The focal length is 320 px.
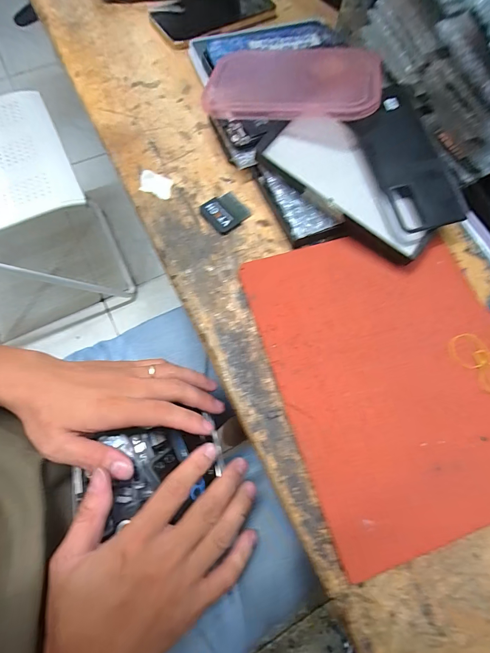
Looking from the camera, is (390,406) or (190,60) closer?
(390,406)

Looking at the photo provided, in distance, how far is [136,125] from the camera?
0.352 metres

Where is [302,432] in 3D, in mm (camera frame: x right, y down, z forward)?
(44, 80, 246)

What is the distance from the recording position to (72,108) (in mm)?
1173

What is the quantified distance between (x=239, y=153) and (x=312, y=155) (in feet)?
0.234

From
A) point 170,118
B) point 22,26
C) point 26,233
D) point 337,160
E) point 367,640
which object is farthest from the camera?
point 22,26

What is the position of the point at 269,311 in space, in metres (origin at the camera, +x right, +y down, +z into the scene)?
(0.021, -0.013, 0.279)

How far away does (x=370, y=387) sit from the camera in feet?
0.838

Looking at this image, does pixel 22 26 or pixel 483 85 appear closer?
pixel 483 85

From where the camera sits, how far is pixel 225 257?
301mm

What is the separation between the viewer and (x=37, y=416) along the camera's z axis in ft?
0.876

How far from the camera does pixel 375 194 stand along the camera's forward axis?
303 millimetres

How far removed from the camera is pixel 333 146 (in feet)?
1.021

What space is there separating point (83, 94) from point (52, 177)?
1.269 feet

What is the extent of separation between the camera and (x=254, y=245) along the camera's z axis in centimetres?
30.7

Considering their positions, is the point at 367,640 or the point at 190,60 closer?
the point at 367,640

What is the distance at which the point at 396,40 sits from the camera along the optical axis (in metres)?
0.313

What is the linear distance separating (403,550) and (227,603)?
0.167m

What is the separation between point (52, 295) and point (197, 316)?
3.049ft

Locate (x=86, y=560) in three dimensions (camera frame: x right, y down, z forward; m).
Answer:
(-0.111, 0.164, 0.227)

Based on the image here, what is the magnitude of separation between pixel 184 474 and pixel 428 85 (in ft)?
1.340

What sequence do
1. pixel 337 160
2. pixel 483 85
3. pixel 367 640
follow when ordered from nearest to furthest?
1. pixel 367 640
2. pixel 483 85
3. pixel 337 160

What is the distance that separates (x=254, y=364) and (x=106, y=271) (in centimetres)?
92.0
